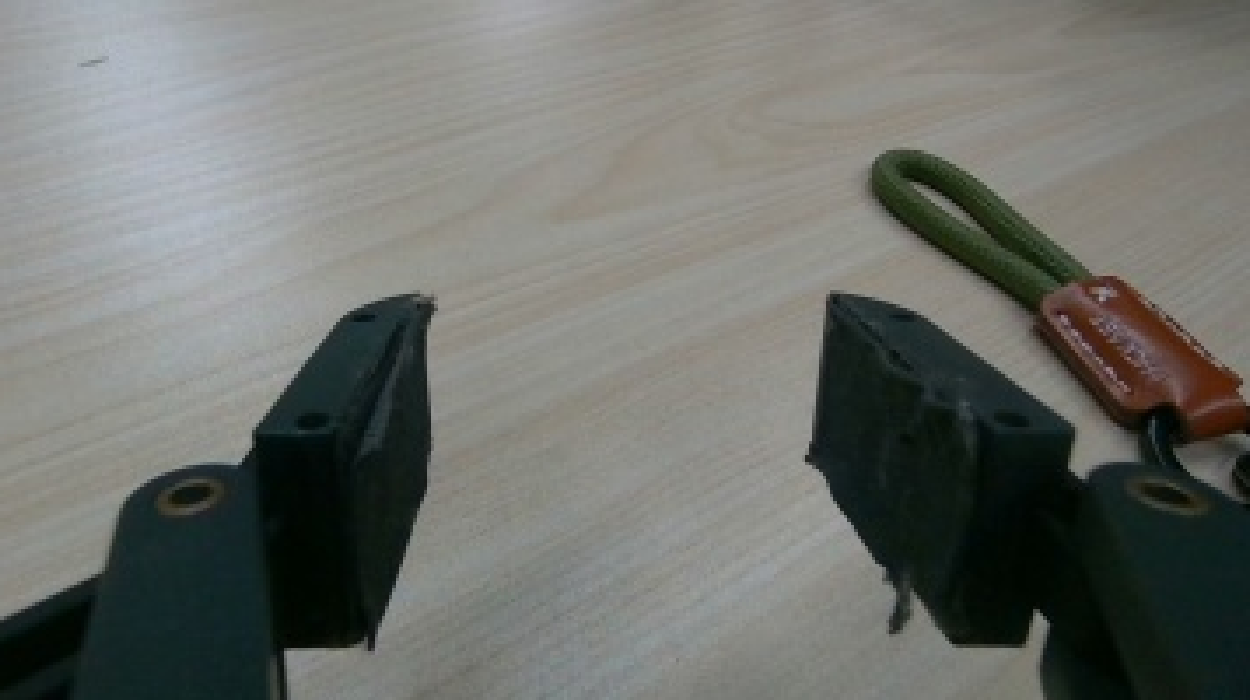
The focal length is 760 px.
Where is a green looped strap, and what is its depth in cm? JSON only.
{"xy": [1010, 253], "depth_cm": 18.7}
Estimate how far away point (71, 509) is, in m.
0.132
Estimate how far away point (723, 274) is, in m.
0.188
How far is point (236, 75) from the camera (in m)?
0.250
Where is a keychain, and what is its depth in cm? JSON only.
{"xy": [1164, 390], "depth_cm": 15.1}
